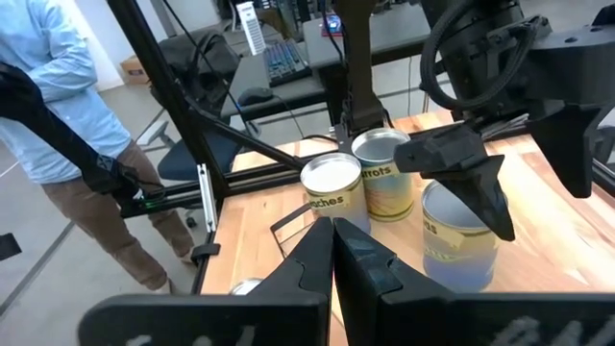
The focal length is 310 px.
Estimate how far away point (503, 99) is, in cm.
22.0
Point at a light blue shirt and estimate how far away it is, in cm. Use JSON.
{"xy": [43, 47], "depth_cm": 96.6}
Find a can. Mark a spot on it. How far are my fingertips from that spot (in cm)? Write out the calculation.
Where the fingertips would meet: at (334, 228), depth ≈ 10.9 cm
Can: at (332, 181), depth ≈ 34.2 cm
Ahead = object depth - fingertip depth = 34.2 - 10.9 = 23.3 cm
Right of the fingertips ≈ 1.9 cm
Down from the fingertips ≈ -1.3 cm
Total distance = sqrt(ahead^2 + right^2 + down^2) = sqrt(23.3^2 + 1.9^2 + (-1.3)^2) = 23.4 cm
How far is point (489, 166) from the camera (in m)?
0.217
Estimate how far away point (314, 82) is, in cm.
106.1
